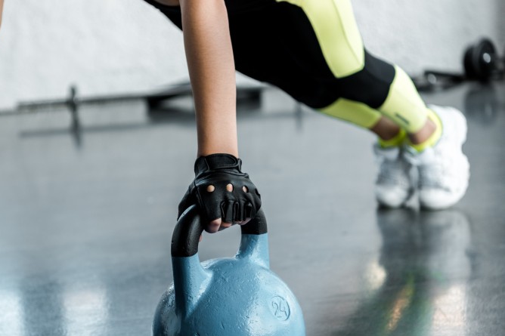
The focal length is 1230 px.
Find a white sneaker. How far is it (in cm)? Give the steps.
Pixel: (442, 163)
Endpoints: (435, 209), (451, 107)
Size in the image = √((451 − 435)² + (209 − 107)²) = 103 px
Physical size ≈ 23.3 cm
Distance = focal length × physical size ÷ size in the image = 1230 × 23.3 ÷ 103 = 278.2 cm
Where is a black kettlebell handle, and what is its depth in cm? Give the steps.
Pixel: (196, 229)
Endpoints: (171, 237), (265, 221)
Size in the image = √((265 − 171)² + (237 − 221)²) = 95 px
Physical size ≈ 12.8 cm
Distance = focal length × physical size ÷ size in the image = 1230 × 12.8 ÷ 95 = 165.7 cm
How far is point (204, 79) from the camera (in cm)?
179.7
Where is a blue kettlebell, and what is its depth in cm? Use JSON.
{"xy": [227, 322], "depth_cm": 166.4}
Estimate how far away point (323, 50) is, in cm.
248.3
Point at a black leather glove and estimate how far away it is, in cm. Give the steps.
Pixel: (221, 193)
Endpoints: (196, 175), (257, 211)
Size in the image = √((257 − 196)² + (211 − 175)²) = 71 px
Physical size ≈ 9.7 cm
Distance = focal length × physical size ÷ size in the image = 1230 × 9.7 ÷ 71 = 168.0 cm
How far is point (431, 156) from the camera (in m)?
2.77
